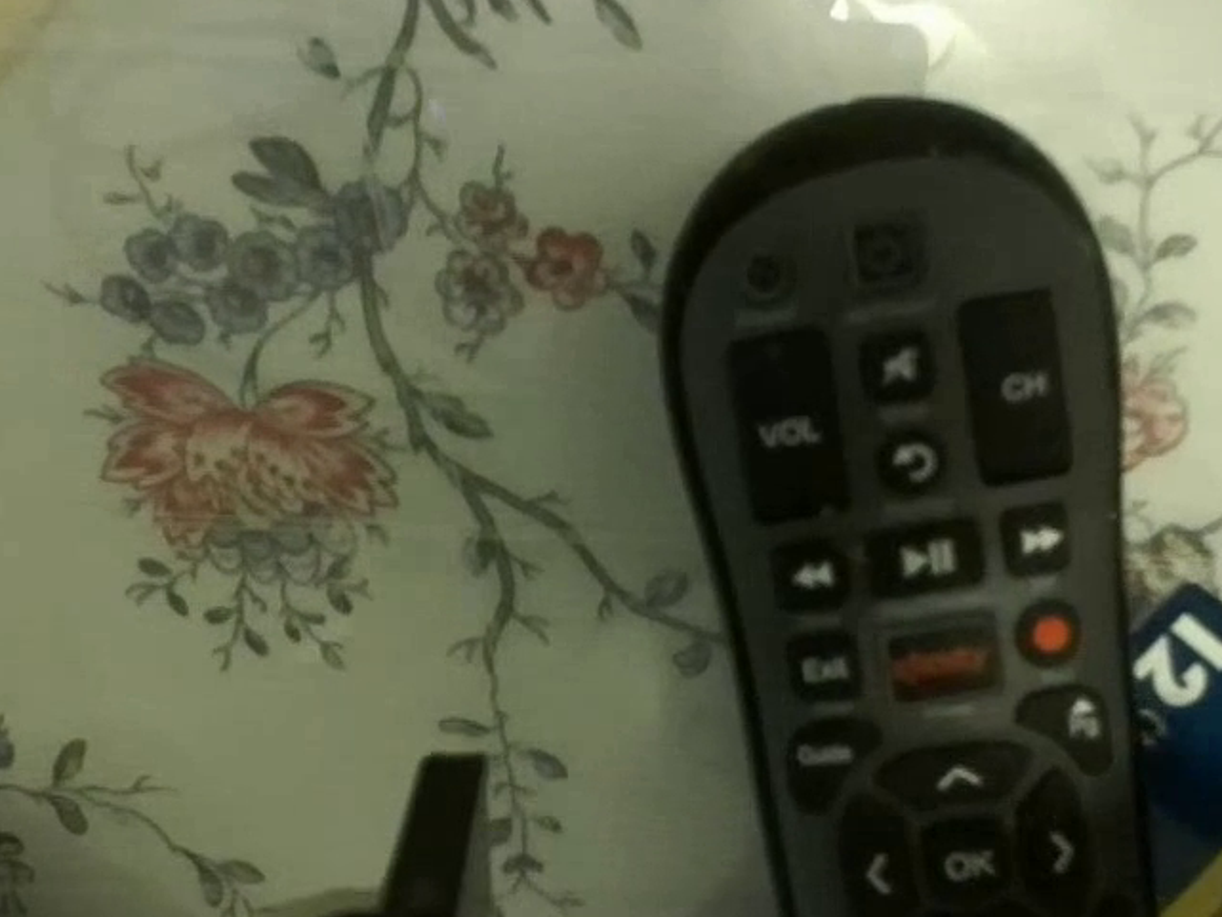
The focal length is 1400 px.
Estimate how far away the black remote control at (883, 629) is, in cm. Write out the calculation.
Physical size ~ 4.5 cm
Opposite edges: (734, 650), (1125, 597)
Apparent size = sqrt((1125 - 734)**2 + (650 - 597)**2) = 395 px
Distance from the camera = focal length * physical size / apparent size = 1400 * 4.5 / 395 = 15.9 cm
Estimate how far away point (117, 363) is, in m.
0.185
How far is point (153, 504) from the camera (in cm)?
19.1
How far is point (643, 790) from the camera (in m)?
0.207
